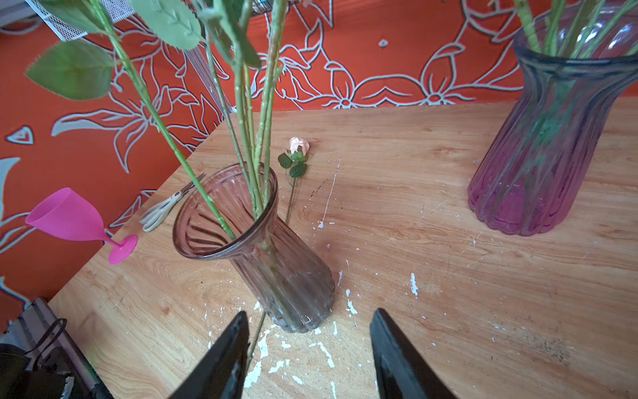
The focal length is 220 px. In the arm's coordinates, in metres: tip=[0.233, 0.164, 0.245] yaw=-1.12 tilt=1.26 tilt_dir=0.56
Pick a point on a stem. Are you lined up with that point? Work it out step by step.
Stem: pixel (100, 14)
Where the gripper would land if lowered straight down: (375, 386)
Offset right in the image ≈ -0.122 m
Offset up in the image ≈ 0.172 m
Image right, in the arm's axes = (cos(yaw), sin(yaw)) = (cos(-1.12), sin(-1.12)) = (0.436, -0.900)
Image up, in the arm's axes = (-sin(yaw), cos(yaw)) = (0.900, 0.436)
Move = offset right · image right + offset up · image up = -0.122 · (0.436, -0.900) + 0.172 · (0.900, 0.436) = (0.102, 0.185) m
Target = tip + move = (0.233, 0.164) + (0.102, 0.185) = (0.335, 0.349) m
Distance to move = √(0.102² + 0.185²) = 0.211 m
Lined up (within 0.02 m)? 0.211 ≥ 0.02, so no
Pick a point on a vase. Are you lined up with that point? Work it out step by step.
Vase: pixel (286, 276)
Where the gripper would land if lowered straight down: (375, 386)
Offset right in the image ≈ -0.060 m
Offset up in the image ≈ 0.075 m
Image right, in the arm's axes = (cos(yaw), sin(yaw)) = (cos(-1.12), sin(-1.12)) = (0.436, -0.900)
Image up, in the arm's axes = (-sin(yaw), cos(yaw)) = (0.900, 0.436)
Move = offset right · image right + offset up · image up = -0.060 · (0.436, -0.900) + 0.075 · (0.900, 0.436) = (0.041, 0.087) m
Target = tip + move = (0.233, 0.164) + (0.041, 0.087) = (0.274, 0.251) m
Distance to move = √(0.041² + 0.087²) = 0.096 m
Lined up (within 0.02 m)? 0.096 ≥ 0.02, so no
